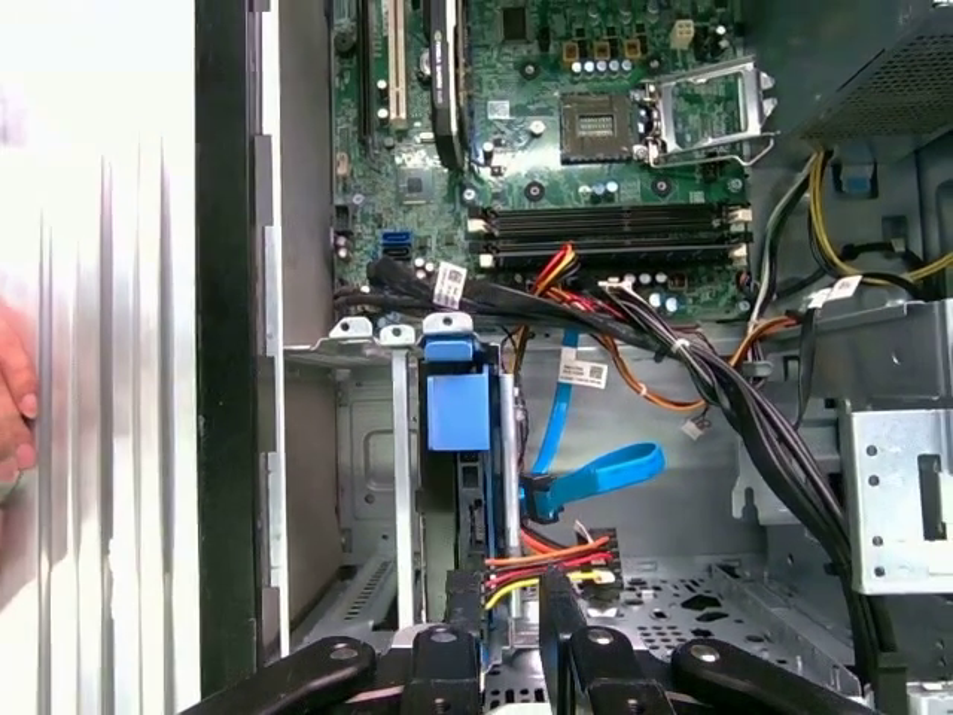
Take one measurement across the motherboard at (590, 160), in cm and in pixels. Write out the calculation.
True span ~ 23.2 cm
Endpoints: (334, 160), (730, 160)
Span in pixels = 730 - 334 = 396 px
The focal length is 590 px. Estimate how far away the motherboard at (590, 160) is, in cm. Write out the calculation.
Distance = focal length * true span / span in pixels = 590 * 23.2 / 396 = 34.6 cm
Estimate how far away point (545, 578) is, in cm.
14.8
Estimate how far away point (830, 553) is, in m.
0.23
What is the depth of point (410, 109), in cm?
35.3
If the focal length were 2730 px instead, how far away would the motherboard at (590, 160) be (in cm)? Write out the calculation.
Distance = focal length * true span / span in pixels = 2730 * 23.2 / 396 = 159.9 cm
